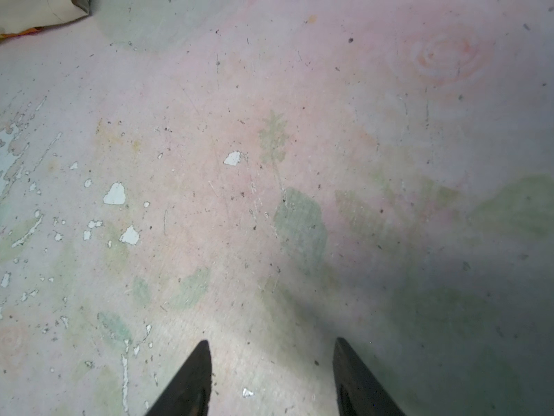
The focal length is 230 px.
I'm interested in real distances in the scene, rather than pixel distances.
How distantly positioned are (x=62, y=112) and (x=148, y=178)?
12.1 centimetres

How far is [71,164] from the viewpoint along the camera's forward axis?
7.67 inches

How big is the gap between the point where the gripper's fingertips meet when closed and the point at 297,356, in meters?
0.05

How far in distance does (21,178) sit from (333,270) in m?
0.28

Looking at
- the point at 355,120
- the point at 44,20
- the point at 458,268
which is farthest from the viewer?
the point at 44,20

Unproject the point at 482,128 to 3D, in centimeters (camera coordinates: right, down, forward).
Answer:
(11.1, -4.0, 13.3)

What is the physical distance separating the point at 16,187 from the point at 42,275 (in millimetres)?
88

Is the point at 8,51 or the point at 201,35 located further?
the point at 8,51

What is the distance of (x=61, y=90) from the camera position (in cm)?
21.3

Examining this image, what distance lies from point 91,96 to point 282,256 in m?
0.21

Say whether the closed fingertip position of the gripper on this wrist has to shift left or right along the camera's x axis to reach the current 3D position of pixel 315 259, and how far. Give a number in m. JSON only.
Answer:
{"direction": "right", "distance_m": 0.028}

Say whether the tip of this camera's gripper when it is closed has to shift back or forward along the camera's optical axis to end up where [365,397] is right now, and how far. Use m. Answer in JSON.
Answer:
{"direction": "back", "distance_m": 0.029}

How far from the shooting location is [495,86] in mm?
135

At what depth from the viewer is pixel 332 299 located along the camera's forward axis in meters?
0.13

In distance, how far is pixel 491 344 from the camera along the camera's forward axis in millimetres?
116

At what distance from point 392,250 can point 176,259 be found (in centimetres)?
13.6

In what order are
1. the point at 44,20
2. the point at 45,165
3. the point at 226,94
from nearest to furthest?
1. the point at 226,94
2. the point at 45,165
3. the point at 44,20

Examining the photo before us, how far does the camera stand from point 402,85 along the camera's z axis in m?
0.15

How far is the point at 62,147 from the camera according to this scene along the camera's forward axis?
0.658ft

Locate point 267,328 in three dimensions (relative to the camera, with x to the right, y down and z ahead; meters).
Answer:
(-0.006, 0.068, 0.138)

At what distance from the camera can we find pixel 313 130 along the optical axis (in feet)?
0.50

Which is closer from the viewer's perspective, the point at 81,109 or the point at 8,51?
the point at 81,109

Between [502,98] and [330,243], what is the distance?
117 millimetres

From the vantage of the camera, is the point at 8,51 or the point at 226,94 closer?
the point at 226,94

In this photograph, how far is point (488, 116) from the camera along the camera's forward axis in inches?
5.24

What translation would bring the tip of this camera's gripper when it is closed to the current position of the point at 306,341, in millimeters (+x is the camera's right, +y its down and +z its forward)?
(22, 19, 39)

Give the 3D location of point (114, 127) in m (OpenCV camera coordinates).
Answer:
(-0.137, -0.063, 0.191)
